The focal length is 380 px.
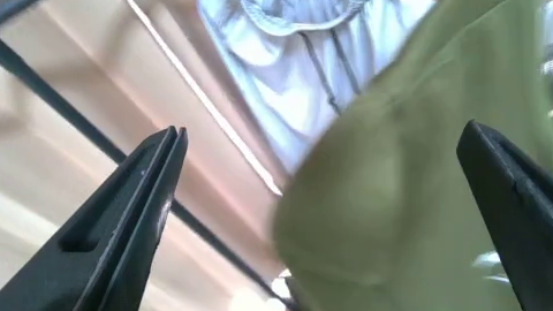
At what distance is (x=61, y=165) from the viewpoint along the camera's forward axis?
28.53 inches

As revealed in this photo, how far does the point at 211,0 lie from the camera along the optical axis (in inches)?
24.84

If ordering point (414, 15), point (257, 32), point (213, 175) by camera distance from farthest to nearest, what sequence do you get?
point (213, 175)
point (257, 32)
point (414, 15)

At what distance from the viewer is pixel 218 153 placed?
90.0 cm

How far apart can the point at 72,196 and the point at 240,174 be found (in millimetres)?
379

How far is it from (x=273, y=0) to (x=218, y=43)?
0.18 meters

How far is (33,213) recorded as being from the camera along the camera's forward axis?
2.377 ft

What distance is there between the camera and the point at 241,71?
2.457ft

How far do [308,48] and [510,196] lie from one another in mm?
477

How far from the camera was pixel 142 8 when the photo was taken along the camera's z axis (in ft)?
1.99

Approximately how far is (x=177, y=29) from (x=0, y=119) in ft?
1.04

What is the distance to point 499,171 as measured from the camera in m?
0.12

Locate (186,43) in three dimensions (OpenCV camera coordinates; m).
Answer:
(-0.163, -0.203, 0.683)

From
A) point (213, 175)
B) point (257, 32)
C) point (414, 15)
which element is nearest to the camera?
point (414, 15)

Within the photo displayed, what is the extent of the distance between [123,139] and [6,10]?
1.145 feet

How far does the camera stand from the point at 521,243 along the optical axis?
0.390 feet

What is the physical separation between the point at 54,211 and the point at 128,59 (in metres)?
0.34

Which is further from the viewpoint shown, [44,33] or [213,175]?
[213,175]

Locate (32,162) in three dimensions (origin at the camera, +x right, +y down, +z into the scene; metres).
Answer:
(-0.433, 0.013, 0.685)

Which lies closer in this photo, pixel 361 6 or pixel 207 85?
pixel 361 6

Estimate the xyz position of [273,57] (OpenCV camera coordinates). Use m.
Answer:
(-0.005, -0.166, 0.631)

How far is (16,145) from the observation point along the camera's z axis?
0.65 m

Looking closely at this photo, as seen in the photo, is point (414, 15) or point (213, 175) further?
point (213, 175)
